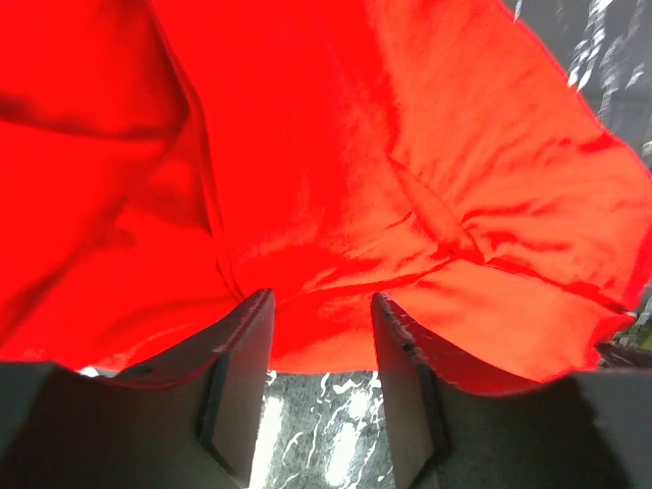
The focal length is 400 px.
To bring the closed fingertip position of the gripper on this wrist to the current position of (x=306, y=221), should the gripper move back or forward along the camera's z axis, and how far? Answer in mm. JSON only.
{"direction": "forward", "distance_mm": 39}

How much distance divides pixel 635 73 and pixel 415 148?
228mm

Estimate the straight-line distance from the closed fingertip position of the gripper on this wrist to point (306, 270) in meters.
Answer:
0.049

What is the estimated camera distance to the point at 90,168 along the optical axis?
144 mm

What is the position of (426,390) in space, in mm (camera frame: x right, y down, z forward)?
(16, 23, 65)

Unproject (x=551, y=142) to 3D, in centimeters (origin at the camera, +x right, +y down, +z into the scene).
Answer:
(15.4, -7.3, 27.1)

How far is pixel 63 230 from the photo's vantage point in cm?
14.4

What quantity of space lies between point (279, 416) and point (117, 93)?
0.203 m

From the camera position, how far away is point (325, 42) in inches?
6.50

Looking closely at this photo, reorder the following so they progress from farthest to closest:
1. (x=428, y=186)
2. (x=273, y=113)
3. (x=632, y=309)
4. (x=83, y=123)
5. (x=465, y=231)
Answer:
(x=632, y=309) > (x=465, y=231) > (x=428, y=186) > (x=273, y=113) > (x=83, y=123)

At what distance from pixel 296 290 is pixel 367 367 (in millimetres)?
73

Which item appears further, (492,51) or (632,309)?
(632,309)

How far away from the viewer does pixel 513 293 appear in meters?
0.317

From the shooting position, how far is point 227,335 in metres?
0.095

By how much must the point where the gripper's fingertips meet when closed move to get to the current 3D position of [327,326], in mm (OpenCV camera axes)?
(2, 22, 60)

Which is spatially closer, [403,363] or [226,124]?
[403,363]

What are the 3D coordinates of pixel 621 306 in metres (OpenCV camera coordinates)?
(0.341, 0.067, 0.455)

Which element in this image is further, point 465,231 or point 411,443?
point 465,231

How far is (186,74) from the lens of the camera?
0.145 meters

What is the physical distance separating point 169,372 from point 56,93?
11.7 centimetres

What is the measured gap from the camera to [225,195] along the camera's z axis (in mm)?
165

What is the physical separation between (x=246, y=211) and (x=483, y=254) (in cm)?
17.2

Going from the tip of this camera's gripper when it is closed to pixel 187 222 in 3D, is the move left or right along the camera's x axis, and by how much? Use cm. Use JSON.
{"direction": "left", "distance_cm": 5.5}

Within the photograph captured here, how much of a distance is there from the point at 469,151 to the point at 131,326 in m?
0.202

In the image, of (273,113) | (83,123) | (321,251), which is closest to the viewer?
(83,123)

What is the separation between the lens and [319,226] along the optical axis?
19.3 centimetres

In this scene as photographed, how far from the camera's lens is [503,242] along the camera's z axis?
0.280 metres
